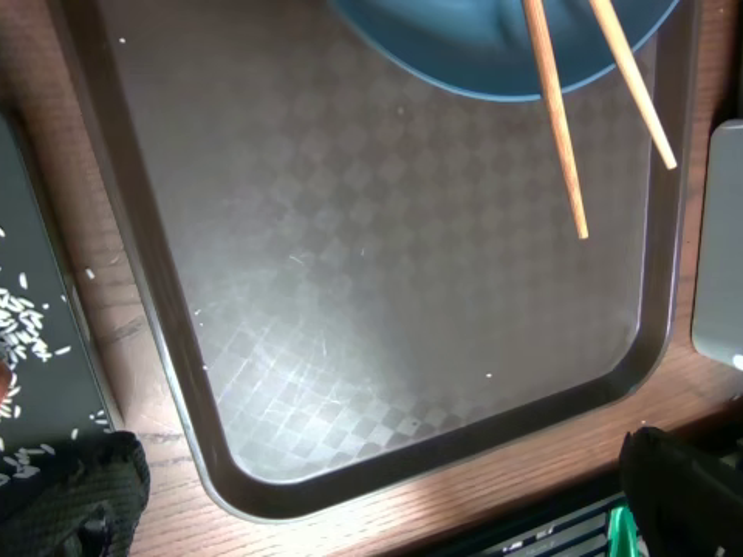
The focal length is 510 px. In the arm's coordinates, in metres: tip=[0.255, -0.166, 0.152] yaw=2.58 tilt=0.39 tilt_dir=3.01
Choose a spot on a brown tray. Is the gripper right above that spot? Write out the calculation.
Brown tray: pixel (395, 322)
Where the gripper would land: (261, 257)
Error right in the picture ≈ 0.069 m
Error up in the picture ≈ -0.042 m
Picture right, in the arm's axes = (cos(yaw), sin(yaw)) = (cos(2.58), sin(2.58)) = (-0.846, 0.533)
Picture up, in the arm's axes = (-sin(yaw), cos(yaw)) = (-0.533, -0.846)
Move = error right × picture right + error up × picture up = 0.069 × (-0.846, 0.533) + (-0.042) × (-0.533, -0.846) = (-0.036, 0.072) m
Target = tip + move = (0.255, -0.166) + (-0.036, 0.072) = (0.219, -0.094) m
Length of the move = √((-0.036)² + 0.072²) = 0.080 m
Lined up (within 0.02 m)? 0.080 ≥ 0.02, so no
